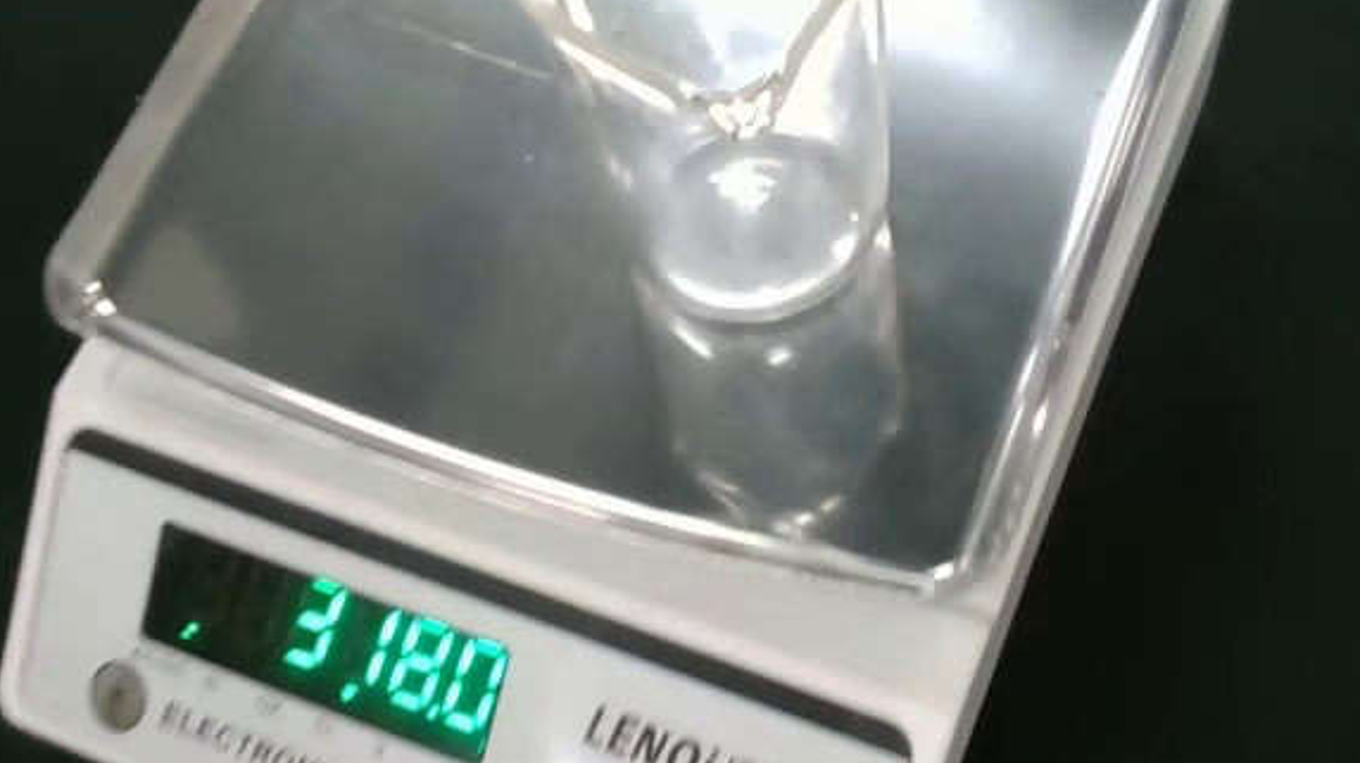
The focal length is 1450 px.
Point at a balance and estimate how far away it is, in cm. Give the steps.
Pixel: (571, 398)
Edge pixels: (112, 159), (1052, 498)
Size in pixels = sqrt((1052 - 112)^2 + (498 - 159)^2) = 999 px
True size: about 18.7 cm
Distance = focal length * true size / size in pixels = 1450 * 18.7 / 999 = 27.1 cm
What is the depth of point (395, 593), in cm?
27.7
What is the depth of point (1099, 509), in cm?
31.6
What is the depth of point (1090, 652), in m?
0.305
